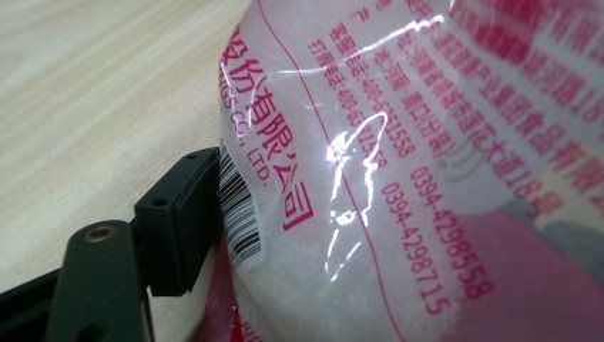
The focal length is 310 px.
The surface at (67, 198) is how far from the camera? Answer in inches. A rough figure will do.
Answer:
~4 inches
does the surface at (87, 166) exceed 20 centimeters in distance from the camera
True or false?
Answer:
false
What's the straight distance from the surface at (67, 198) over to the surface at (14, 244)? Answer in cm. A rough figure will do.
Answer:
~2 centimeters
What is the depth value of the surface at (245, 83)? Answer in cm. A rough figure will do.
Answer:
~8 centimeters
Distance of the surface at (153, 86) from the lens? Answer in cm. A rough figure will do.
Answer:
~13 centimeters
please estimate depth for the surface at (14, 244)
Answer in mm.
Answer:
~94 millimeters
